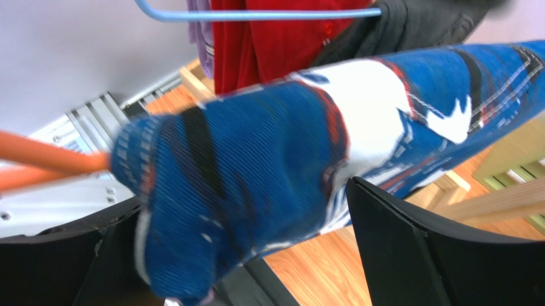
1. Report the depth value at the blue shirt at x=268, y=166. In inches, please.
3.6 inches.
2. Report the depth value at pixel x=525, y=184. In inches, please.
12.7 inches.
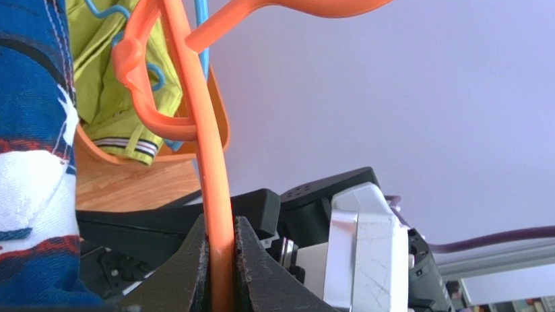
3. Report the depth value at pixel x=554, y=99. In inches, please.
30.3 inches.
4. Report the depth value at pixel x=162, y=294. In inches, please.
3.1 inches.
